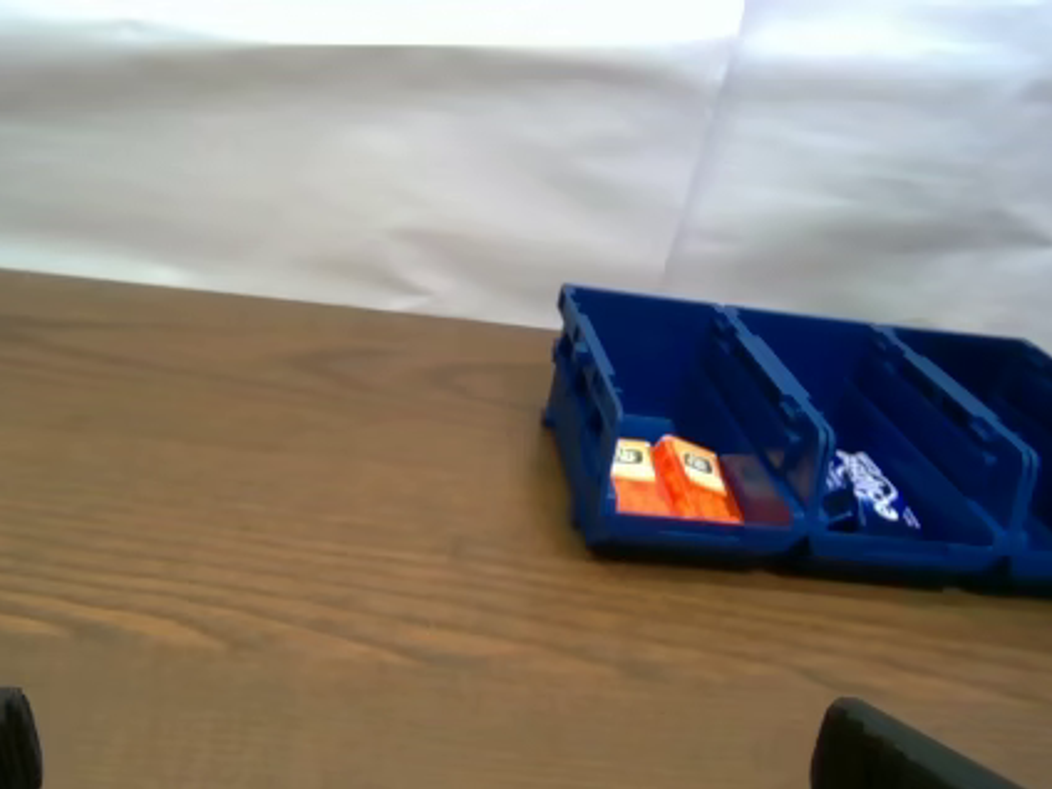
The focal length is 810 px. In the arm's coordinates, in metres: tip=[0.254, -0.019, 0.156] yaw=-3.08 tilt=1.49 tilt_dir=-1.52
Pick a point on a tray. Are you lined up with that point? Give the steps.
Tray: pixel (874, 472)
Where the gripper would land if it went straight down: below the image
Error right in the image ≈ 0.257 m
Error up in the image ≈ 0.300 m
Image right, in the arm's axes = (cos(yaw), sin(yaw)) = (cos(-3.08), sin(-3.08)) = (-0.998, -0.062)
Image up, in the arm's axes = (-sin(yaw), cos(yaw)) = (0.062, -0.998)
Move = error right × image right + error up × image up = 0.257 × (-0.998, -0.062) + 0.300 × (0.062, -0.998) = (-0.238, -0.315) m
Goal = tip + move = (0.254, -0.019) + (-0.238, -0.315) = (0.016, -0.334) m
Distance to move = √((-0.238)² + (-0.315)²) = 0.395 m
Lined up (within 0.02 m)? 0.395 ≥ 0.02, so no
